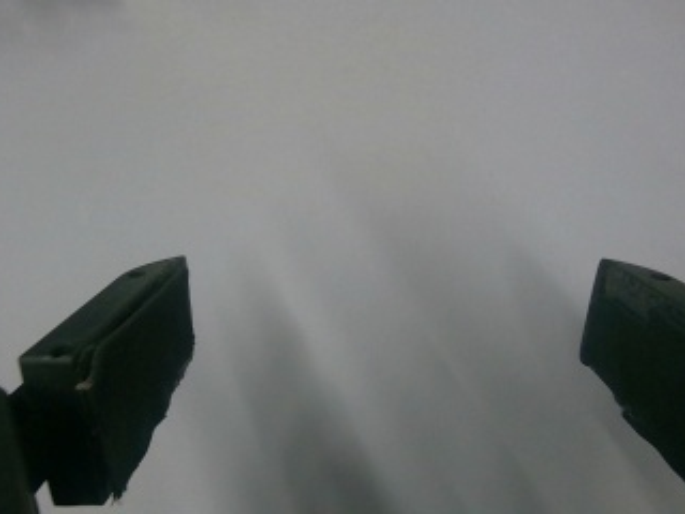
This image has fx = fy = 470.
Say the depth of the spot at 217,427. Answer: 5 inches
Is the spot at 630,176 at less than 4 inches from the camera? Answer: no
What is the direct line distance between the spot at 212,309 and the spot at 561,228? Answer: 5 inches
